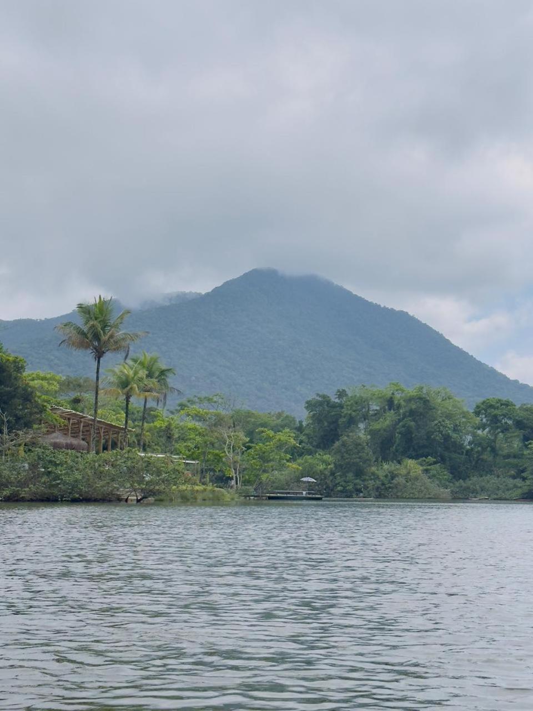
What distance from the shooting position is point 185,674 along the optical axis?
999 cm

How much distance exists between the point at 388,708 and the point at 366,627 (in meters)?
4.66

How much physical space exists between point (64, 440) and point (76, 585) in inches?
1804

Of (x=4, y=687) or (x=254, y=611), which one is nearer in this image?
(x=4, y=687)

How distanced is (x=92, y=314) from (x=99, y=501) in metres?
13.1

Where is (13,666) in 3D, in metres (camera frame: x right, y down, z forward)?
(-3.10, 3.80, 10.23)

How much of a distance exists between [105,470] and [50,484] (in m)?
3.67

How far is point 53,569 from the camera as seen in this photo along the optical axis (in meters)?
19.7

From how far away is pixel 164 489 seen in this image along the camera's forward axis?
2327 inches

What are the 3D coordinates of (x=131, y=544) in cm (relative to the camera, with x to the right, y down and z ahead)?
(-426, 597, 2650)

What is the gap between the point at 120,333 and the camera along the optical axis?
60.4 meters

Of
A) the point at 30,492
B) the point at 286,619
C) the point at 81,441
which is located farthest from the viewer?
the point at 81,441

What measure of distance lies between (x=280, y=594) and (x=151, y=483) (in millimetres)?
42018

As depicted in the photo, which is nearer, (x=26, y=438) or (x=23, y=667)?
(x=23, y=667)

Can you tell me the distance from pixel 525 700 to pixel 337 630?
4314 millimetres

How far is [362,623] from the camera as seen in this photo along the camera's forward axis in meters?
13.6

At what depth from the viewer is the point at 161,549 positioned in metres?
25.2

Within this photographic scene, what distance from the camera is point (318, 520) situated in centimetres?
4625

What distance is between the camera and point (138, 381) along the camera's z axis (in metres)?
68.1

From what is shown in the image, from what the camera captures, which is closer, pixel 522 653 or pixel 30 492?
pixel 522 653

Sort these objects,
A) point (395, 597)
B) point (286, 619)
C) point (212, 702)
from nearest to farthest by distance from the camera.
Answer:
1. point (212, 702)
2. point (286, 619)
3. point (395, 597)

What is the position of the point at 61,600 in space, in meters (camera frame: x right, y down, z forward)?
(-3.76, 4.49, 15.34)

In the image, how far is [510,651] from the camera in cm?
1162
